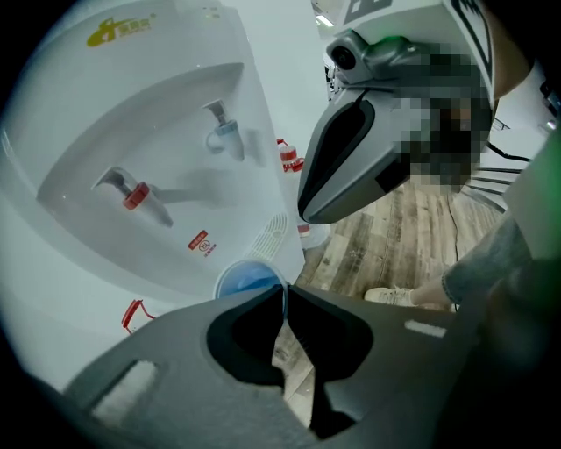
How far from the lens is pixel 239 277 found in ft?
0.436

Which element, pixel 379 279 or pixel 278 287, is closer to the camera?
pixel 278 287

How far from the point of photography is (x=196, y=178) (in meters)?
0.152

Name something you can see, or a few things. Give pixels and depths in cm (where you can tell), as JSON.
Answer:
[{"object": "red tap", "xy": [135, 195]}, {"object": "white water dispenser", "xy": [105, 105]}, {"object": "blue tap", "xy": [227, 131], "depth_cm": 11.6}]

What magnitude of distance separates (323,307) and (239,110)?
0.236 metres

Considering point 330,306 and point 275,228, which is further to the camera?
point 275,228

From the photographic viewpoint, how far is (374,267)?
0.594m

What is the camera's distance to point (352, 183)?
0.064 metres

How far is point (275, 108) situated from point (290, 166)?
1.126ft

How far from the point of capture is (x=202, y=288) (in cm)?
19.1

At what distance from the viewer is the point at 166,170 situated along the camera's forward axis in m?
0.116

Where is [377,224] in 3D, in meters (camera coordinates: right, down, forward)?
(0.583, 0.019, 0.725)

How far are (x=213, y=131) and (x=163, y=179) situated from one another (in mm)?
88

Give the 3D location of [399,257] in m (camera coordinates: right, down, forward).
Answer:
(0.637, 0.197, 0.581)

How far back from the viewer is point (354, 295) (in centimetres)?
54.2

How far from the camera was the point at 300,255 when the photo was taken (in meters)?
0.559

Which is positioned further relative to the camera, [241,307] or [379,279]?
[379,279]

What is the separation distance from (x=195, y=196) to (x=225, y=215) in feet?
0.200
